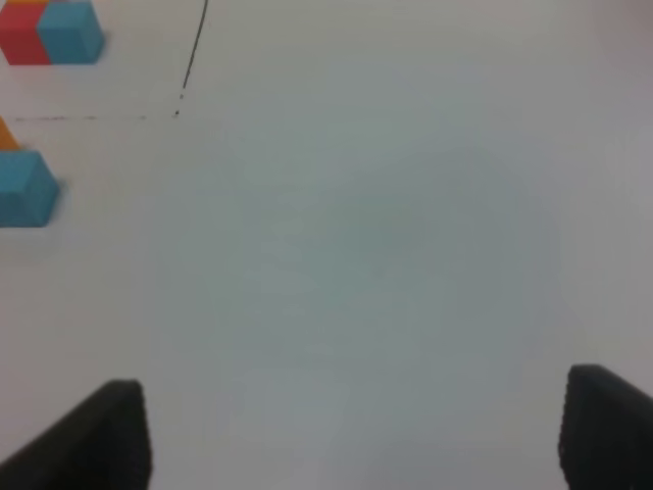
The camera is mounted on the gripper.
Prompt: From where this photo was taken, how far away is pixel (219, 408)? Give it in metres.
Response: 0.355 m.

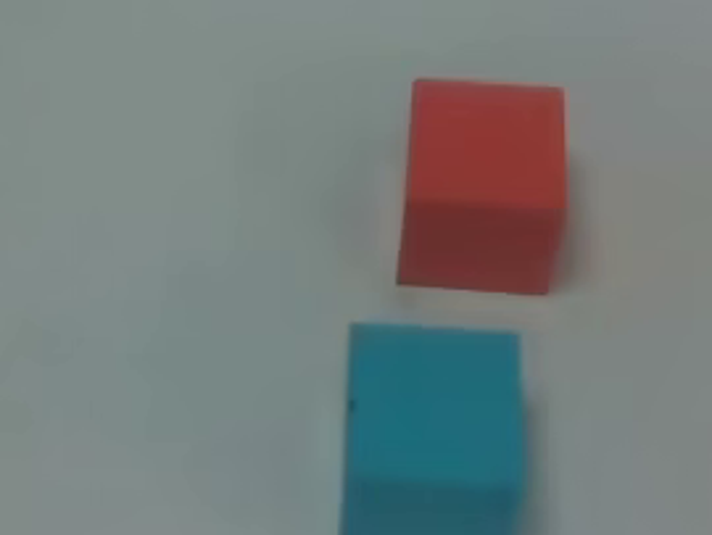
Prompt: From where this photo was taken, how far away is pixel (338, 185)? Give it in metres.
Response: 0.438 m.

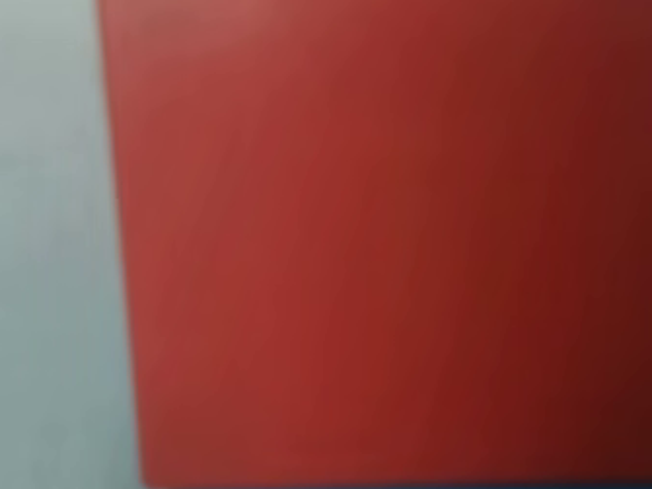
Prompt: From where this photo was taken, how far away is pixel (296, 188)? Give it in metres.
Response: 0.086 m.

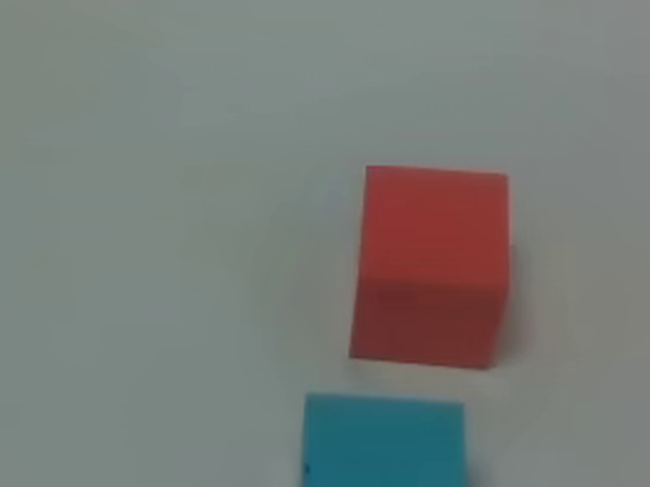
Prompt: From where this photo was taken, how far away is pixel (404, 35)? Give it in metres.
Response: 0.510 m.

